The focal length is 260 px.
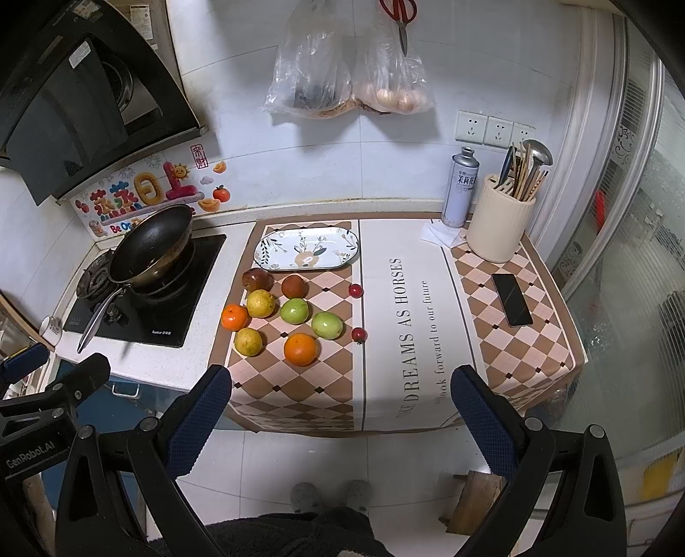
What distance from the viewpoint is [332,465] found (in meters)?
0.998

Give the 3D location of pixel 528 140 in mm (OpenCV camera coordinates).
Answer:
(463, -368, 446)

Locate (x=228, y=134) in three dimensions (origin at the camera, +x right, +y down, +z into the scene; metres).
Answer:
(-0.309, -0.436, 0.600)

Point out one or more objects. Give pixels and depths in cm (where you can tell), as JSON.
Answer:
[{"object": "spray can", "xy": [461, 193], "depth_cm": 64.7}, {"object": "phone", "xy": [512, 299], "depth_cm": 55.3}, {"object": "glass door", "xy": [634, 257]}, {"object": "utensil holder", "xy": [500, 227], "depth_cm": 56.1}]

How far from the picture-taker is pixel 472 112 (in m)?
0.526

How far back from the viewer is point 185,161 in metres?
0.650

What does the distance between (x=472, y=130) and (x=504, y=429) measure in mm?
767

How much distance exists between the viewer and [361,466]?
98.9cm

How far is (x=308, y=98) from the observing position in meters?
0.446

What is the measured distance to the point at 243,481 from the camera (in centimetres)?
94.7

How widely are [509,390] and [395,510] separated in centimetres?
83.2

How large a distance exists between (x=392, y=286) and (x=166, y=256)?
0.557 meters

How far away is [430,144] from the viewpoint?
62.5cm

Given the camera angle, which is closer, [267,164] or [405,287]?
[405,287]

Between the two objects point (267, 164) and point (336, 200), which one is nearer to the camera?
point (267, 164)

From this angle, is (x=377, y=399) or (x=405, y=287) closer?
(x=377, y=399)

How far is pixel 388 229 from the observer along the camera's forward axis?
0.745m

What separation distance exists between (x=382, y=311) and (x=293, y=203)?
45.5 cm
